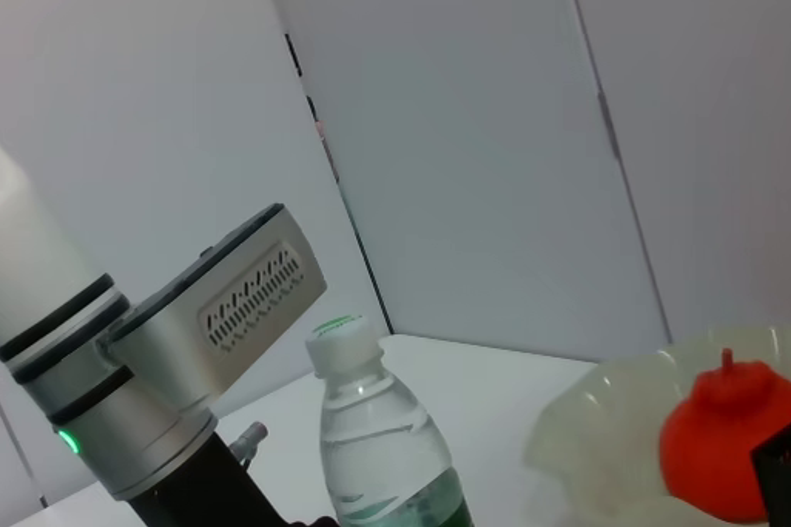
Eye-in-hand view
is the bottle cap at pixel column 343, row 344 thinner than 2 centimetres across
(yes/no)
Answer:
no
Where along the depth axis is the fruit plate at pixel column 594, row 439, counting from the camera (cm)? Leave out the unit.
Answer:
55.0
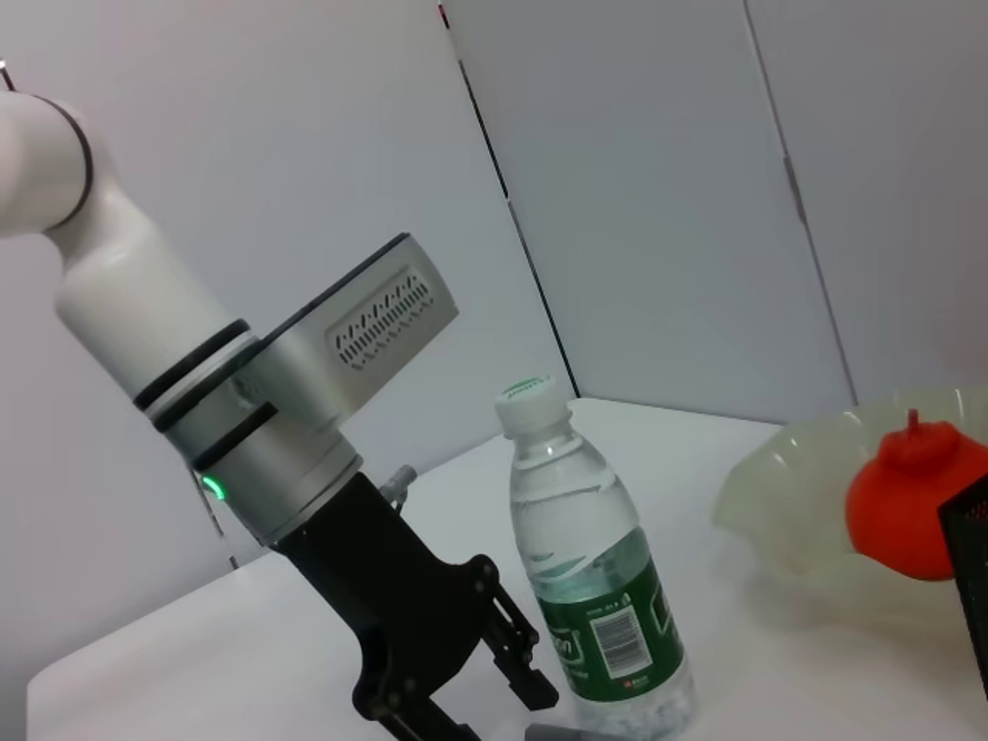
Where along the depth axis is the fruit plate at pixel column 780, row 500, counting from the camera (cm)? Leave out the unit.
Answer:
55.5
